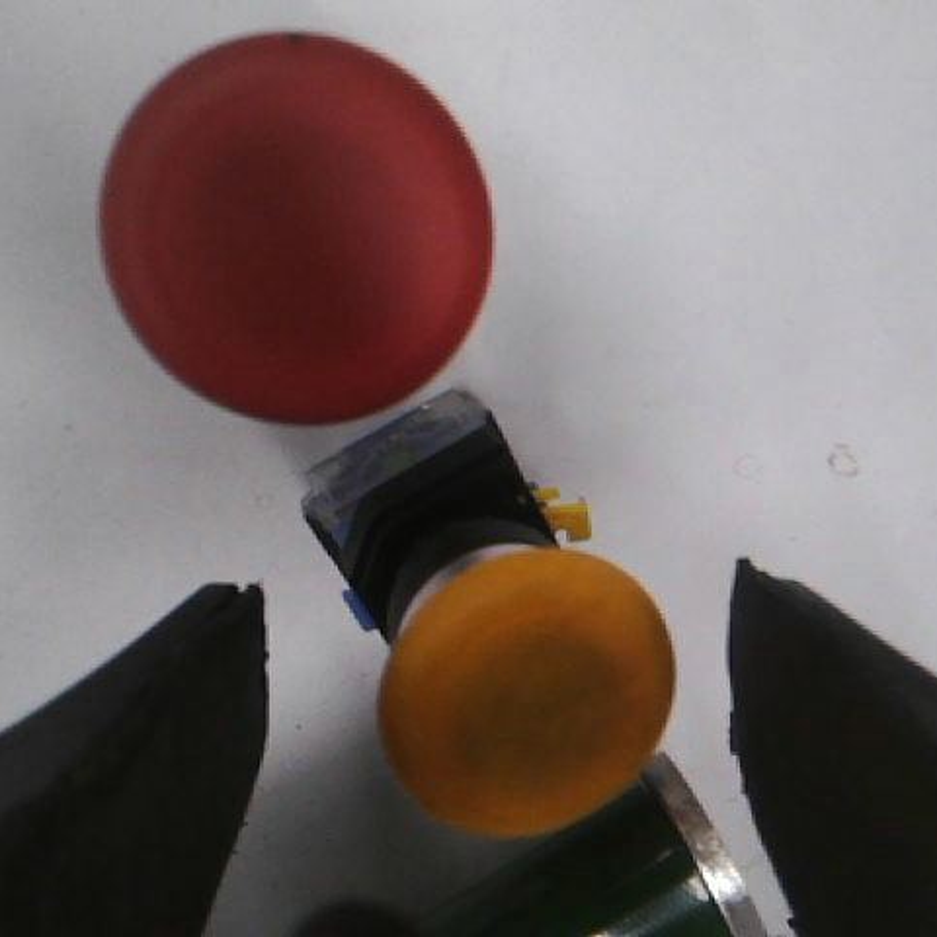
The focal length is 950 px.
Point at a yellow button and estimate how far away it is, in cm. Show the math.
Location: (529, 678)
Edges: (390, 760), (662, 624)
Span in the image = √((662 − 390)² + (760 − 624)²) = 304 px
Real span ≈ 3.7 cm
Depth = focal length × real span / span in the image = 950 × 3.7 / 304 = 11.6 cm
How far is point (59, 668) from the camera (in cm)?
17.6
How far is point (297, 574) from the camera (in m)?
0.184
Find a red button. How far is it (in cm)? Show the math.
Location: (295, 223)
Edges: (102, 228), (490, 228)
Span in the image = 490 − 102 = 388 px
Real span ≈ 3.8 cm
Depth = focal length × real span / span in the image = 950 × 3.8 / 388 = 9.3 cm
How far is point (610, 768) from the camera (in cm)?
12.2
